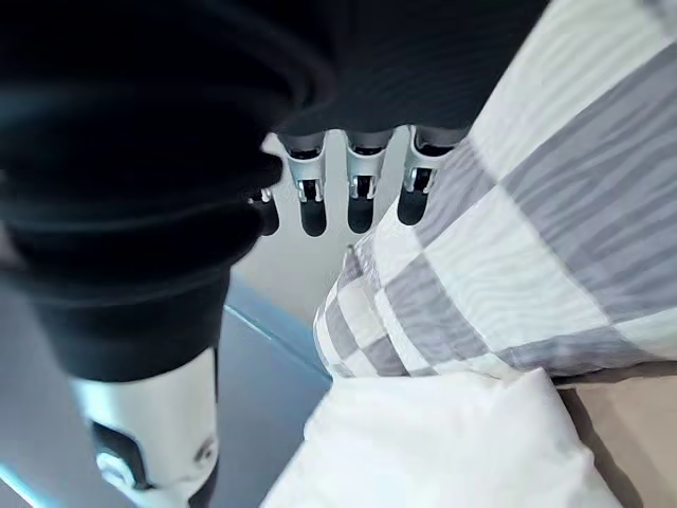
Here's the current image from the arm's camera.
The straight-line distance between the surface at (464, 106) and the surface at (307, 65) is 4.6cm.
The camera is separated from the surface at (380, 343) by 64.9cm.
The surface at (380, 343) lies at a distance from the surface at (139, 354) of about 58.9cm.
Taking the surface at (394, 91) as the reference, the surface at (267, 199) is farther away by 10.1cm.
